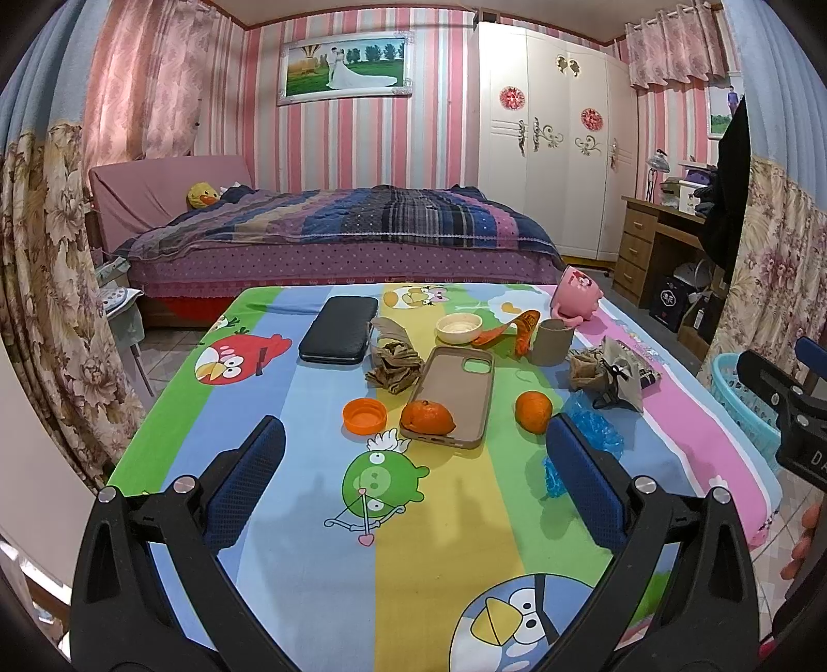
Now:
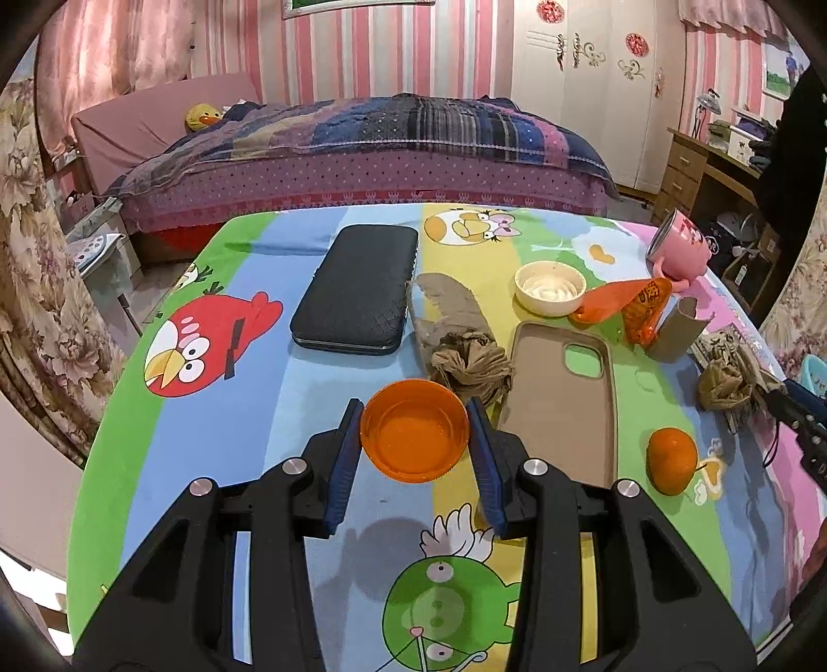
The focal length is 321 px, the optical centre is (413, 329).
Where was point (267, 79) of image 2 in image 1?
[261, 163]
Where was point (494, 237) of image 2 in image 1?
[430, 302]
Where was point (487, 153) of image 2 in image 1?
[448, 242]
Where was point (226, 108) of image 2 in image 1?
[223, 190]
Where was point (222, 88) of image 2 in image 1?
[220, 169]
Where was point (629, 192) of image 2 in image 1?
[591, 264]
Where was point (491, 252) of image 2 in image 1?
[427, 312]
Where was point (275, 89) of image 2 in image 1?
[267, 174]
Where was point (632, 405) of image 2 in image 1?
[510, 387]
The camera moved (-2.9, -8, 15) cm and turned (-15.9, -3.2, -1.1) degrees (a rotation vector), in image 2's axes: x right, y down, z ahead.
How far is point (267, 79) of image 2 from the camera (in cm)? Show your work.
Same point in image 1: (261, 163)
Lens distortion: too large to triangulate
Depth by eye ~ 204.6 cm
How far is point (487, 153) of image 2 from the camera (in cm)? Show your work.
Same point in image 1: (448, 242)
Lens distortion: too large to triangulate
Depth by eye ~ 86.8 cm
